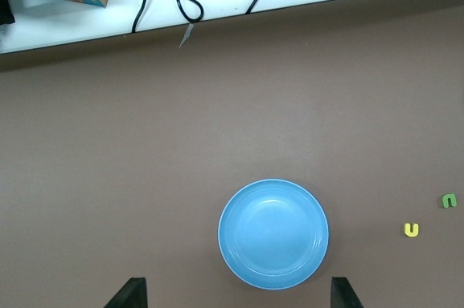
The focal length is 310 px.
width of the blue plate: 0.197 m
